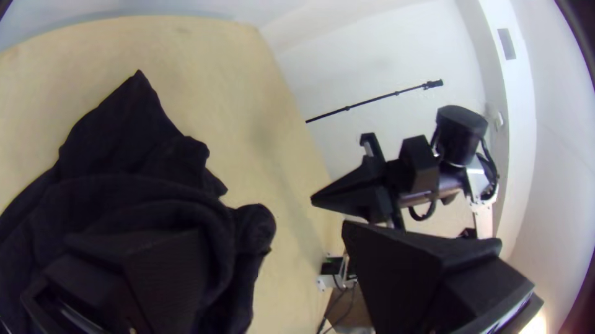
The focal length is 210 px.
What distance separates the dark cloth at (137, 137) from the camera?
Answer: ~193 mm.
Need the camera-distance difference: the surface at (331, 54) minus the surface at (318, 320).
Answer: ~1041 mm.
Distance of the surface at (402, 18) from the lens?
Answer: ~1116 mm.
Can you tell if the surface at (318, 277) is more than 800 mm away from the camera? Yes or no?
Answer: No.
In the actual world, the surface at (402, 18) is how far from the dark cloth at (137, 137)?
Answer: ~1801 mm.
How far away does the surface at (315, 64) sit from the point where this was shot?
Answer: ~1581 mm.
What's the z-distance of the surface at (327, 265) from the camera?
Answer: ~509 mm.
